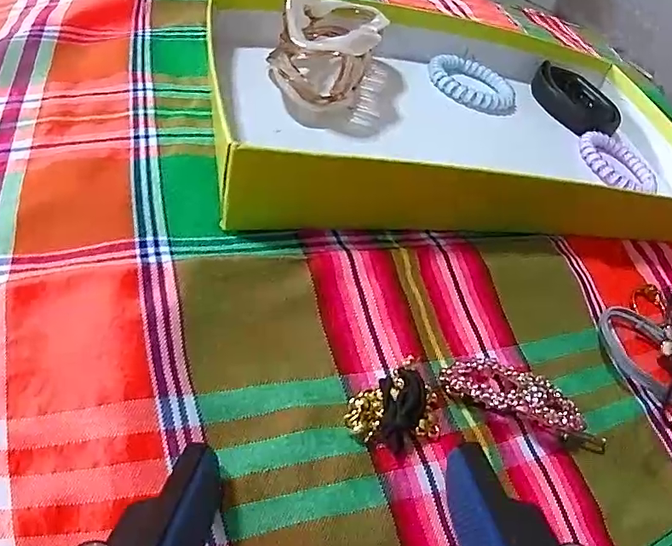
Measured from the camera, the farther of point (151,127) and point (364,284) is point (151,127).
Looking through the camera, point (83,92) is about 8in away.
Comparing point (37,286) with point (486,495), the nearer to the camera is point (486,495).
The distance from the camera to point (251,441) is 5in.
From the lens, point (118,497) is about 4in away.
